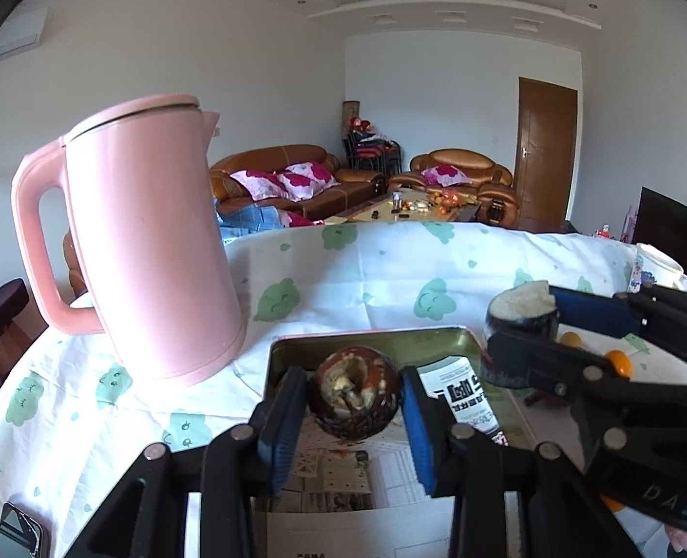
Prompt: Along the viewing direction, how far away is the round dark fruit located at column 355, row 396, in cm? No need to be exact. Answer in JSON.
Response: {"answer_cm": 10}

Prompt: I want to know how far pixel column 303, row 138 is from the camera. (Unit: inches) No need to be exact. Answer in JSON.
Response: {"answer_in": 137}

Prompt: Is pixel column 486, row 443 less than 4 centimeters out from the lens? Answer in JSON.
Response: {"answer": false}

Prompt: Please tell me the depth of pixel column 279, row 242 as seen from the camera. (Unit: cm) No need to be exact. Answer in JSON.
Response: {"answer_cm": 36}

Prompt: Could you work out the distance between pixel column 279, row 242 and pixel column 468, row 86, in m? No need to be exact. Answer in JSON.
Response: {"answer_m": 4.32}

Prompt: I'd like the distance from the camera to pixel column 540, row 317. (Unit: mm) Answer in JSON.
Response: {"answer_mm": 101}

